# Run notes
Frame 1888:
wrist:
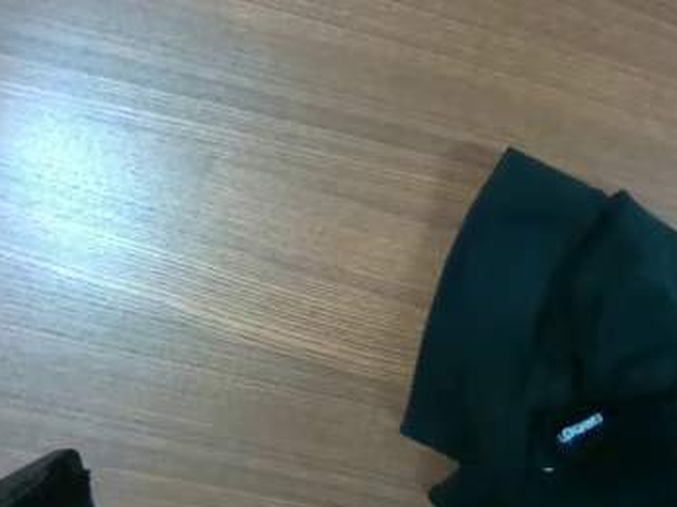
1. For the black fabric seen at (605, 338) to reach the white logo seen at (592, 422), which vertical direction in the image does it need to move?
down
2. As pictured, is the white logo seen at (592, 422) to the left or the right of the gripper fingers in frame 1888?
right
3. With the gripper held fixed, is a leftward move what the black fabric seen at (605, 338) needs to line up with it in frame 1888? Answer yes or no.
yes
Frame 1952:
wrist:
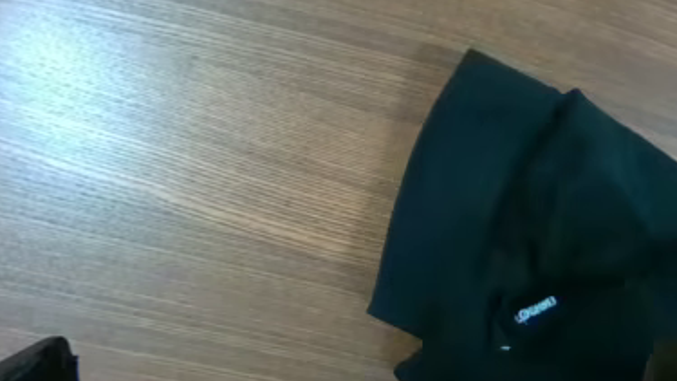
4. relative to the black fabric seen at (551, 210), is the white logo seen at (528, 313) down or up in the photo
down
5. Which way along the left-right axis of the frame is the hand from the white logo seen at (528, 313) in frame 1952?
left
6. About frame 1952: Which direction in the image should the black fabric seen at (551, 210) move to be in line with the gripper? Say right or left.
left
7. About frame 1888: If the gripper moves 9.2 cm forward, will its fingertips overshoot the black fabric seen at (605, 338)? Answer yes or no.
no
